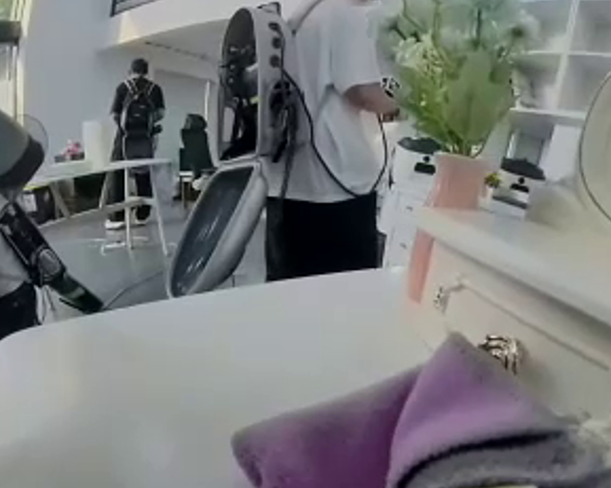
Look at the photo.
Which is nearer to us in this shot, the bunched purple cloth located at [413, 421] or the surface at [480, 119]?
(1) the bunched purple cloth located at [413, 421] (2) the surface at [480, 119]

(1)

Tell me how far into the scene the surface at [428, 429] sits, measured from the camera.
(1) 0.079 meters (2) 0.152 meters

(1)

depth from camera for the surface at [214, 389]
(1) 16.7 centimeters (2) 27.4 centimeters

(1)

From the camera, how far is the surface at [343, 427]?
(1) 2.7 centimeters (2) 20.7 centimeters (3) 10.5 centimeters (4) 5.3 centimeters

(3)

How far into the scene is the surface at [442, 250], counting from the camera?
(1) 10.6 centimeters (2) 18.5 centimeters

(2)

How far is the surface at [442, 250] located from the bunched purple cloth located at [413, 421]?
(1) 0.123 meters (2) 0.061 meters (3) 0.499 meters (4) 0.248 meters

(1)

